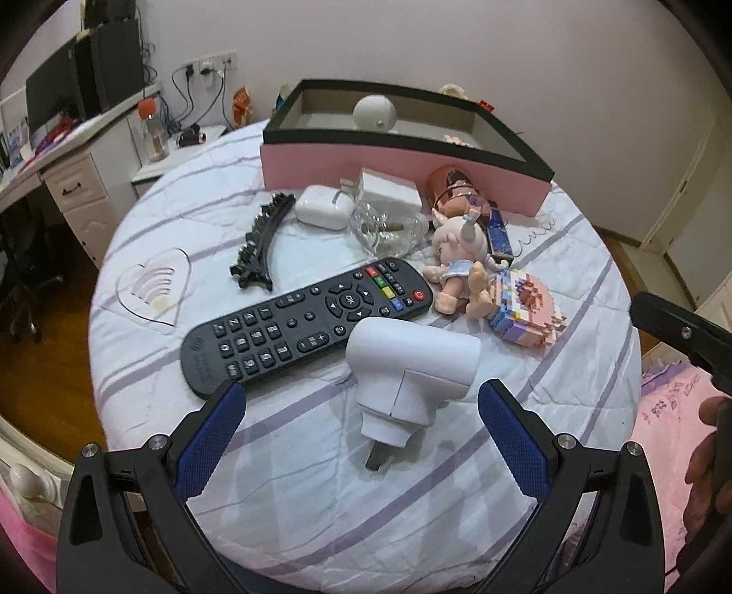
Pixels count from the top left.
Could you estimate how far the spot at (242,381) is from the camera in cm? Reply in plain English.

The camera sees the spot at (242,381) at a depth of 12.0cm.

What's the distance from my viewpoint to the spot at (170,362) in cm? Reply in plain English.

The range from the camera to the spot at (170,362) is 13.1cm.

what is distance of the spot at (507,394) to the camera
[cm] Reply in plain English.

The scene depth at the spot at (507,394) is 9.2cm.

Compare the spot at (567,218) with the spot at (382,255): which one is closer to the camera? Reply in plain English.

The spot at (567,218) and the spot at (382,255) differ in depth, and the closer of them is the spot at (382,255).

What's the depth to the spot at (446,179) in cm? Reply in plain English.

As far as I can tell, the spot at (446,179) is 20.5cm from the camera.

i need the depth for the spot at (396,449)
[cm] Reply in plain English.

The depth of the spot at (396,449) is 12.1cm.

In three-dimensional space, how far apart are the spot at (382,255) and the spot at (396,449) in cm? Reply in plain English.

The distance from the spot at (382,255) to the spot at (396,449) is 12.0cm.

